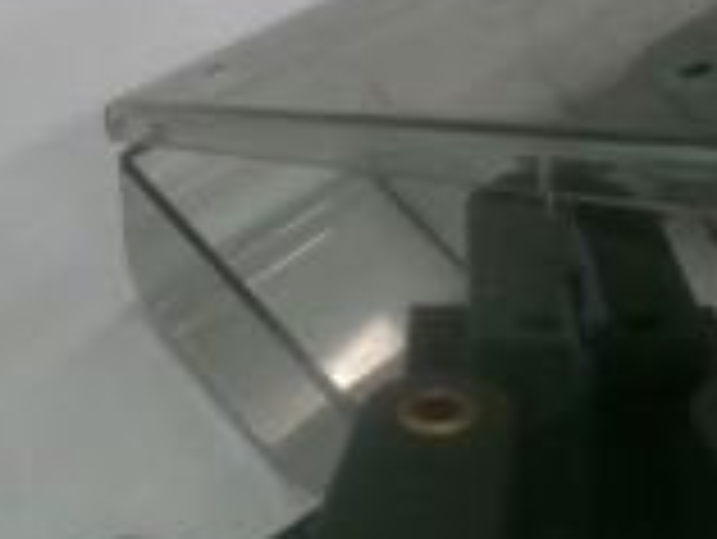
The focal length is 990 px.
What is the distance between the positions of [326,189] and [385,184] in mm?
14

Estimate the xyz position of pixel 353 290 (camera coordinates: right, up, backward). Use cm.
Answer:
(0.0, -0.4, -21.1)

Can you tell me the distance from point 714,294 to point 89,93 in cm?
15.0

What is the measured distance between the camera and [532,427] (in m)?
0.073

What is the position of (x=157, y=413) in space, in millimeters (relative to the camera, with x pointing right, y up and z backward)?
(-37, -26, -190)

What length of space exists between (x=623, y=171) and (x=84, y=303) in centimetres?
13.9

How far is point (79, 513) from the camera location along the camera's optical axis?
0.179m

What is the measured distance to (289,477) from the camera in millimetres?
188

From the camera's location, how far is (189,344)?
0.621 ft

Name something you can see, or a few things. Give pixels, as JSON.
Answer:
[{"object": "lid", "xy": [673, 15]}, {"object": "box", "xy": [221, 262]}]

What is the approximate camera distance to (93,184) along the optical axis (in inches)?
8.39

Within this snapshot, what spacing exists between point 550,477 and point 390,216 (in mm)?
151

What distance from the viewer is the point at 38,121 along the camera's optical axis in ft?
0.717

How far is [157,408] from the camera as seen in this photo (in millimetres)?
191

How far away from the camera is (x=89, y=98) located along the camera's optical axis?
22.4 cm
